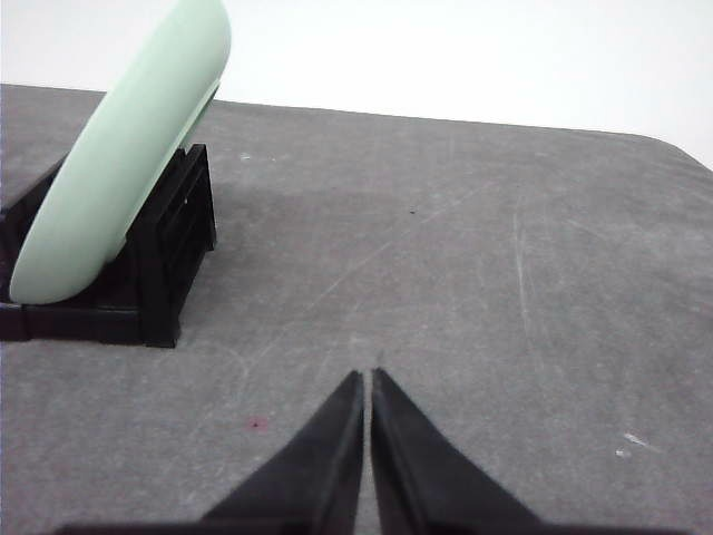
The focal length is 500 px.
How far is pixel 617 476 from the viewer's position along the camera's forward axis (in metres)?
0.241

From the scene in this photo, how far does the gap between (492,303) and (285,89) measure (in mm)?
460

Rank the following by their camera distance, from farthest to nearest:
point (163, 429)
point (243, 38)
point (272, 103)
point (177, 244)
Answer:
point (272, 103)
point (243, 38)
point (177, 244)
point (163, 429)

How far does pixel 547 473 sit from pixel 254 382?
0.502 feet

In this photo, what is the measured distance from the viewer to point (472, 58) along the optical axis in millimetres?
650

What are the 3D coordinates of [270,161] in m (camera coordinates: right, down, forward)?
(-0.100, -0.109, 0.523)

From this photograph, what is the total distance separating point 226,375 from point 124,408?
0.051 meters

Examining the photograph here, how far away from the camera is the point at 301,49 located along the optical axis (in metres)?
0.646

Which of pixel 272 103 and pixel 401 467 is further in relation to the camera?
pixel 272 103

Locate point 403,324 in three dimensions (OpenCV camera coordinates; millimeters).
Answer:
(24, 38, 321)

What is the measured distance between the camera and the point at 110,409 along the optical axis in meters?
0.249

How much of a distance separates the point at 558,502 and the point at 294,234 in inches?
10.37

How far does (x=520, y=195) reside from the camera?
0.503 m

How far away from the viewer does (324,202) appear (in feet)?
1.499

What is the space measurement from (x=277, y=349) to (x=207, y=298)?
0.224 feet

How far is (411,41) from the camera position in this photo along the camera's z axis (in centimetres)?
64.0

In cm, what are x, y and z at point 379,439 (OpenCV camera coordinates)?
(0.2, 3.0, 8.9)

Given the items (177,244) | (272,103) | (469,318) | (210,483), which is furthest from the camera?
(272,103)

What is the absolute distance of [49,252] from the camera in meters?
0.210

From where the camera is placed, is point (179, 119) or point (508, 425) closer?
point (179, 119)

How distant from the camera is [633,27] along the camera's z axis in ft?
2.055

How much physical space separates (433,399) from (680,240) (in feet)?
1.033

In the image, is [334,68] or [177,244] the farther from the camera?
[334,68]
